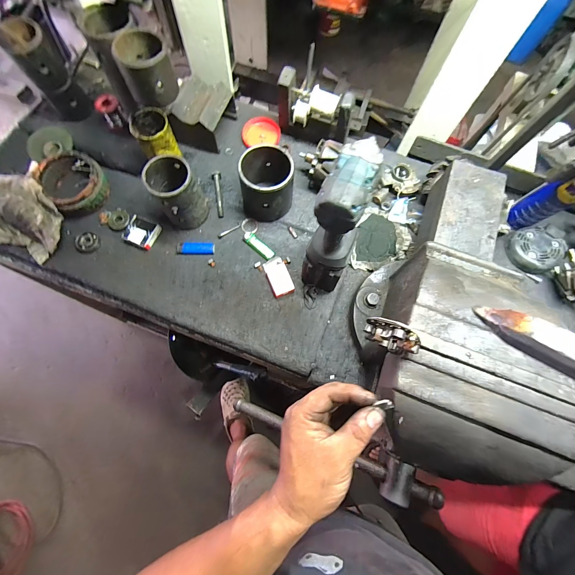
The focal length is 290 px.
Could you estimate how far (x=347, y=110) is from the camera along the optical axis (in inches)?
23.13

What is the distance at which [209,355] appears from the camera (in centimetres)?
110.2

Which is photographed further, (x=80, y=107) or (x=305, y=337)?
(x=80, y=107)

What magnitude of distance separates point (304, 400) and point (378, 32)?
8.517ft

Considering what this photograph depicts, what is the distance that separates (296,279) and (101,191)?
0.472m

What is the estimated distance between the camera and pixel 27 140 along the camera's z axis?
0.661m

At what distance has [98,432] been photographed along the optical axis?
1.253 meters

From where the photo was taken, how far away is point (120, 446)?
4.159ft

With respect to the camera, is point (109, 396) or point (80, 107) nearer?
point (80, 107)

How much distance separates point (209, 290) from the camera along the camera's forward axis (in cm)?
61.2

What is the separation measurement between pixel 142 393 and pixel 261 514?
1247 millimetres

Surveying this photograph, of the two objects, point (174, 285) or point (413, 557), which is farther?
point (174, 285)

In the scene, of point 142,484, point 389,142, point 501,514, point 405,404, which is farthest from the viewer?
point 142,484

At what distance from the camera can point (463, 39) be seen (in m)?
0.591

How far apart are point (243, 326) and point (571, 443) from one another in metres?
0.480

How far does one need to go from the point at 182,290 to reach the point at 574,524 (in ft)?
2.874

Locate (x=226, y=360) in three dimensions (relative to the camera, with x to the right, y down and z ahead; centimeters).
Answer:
(-24.5, 29.1, 115.7)

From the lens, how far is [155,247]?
63.9 cm

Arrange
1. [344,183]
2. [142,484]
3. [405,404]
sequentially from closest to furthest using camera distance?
[405,404] → [344,183] → [142,484]

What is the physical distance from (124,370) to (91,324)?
0.259m

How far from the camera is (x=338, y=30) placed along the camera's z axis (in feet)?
6.673

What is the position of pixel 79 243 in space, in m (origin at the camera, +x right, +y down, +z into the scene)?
(-0.447, -0.094, 0.621)

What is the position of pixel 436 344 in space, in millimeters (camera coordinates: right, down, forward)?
(161, 61, 313)
